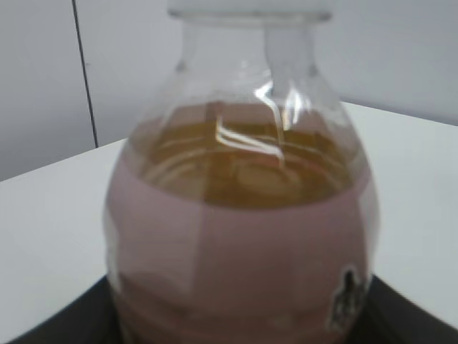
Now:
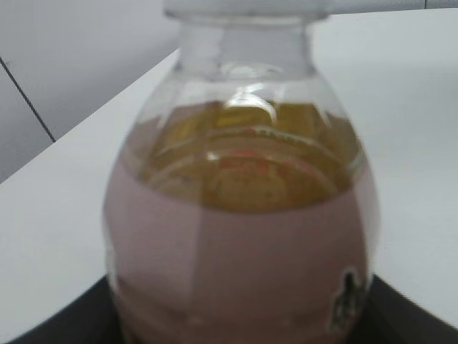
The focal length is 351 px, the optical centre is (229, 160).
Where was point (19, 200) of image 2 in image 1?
[48, 188]
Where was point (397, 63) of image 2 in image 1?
[452, 177]
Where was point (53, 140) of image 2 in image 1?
[95, 146]
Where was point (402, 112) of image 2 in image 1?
[453, 225]
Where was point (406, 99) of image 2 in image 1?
out of view
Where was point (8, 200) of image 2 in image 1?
[38, 185]
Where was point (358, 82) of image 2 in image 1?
[409, 182]
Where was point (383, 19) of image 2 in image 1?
[441, 134]
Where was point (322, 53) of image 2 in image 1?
[376, 145]
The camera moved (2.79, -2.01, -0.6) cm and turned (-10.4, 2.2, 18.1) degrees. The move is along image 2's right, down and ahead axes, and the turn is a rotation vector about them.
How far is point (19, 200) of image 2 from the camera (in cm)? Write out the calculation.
Same point in image 1: (48, 188)
Lens distortion: small
Corrected for the turn = (48, 188) rotated by (10.4, -2.2, -18.1) degrees = (41, 183)
Parallax in x = 41 - 19 = 22 px
Pixels from centre = 41 - 229 = -188 px
Depth = (focal length × move right - pixels from centre × move ahead) / parallax = (351 × 2.79 - (-188) × (-0.6)) / 22 = (979.29 - 112.8) / 22 = 866.49 / 22 = 39.4 cm
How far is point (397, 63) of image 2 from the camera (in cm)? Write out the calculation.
Same point in image 1: (452, 177)
Lens distortion: small
Corrected for the turn = (452, 177) rotated by (10.4, -2.2, -18.1) degrees = (423, 46)
Parallax in x = 423 - 397 = 26 px
Pixels from centre = 423 - 229 = 194 px
Depth = (focal length × move right - pixels from centre × move ahead) / parallax = (351 × 2.79 - 194 × (-0.6)) / 26 = (979.29 - (-116.4)) / 26 = 1095.69 / 26 = 42.1 cm
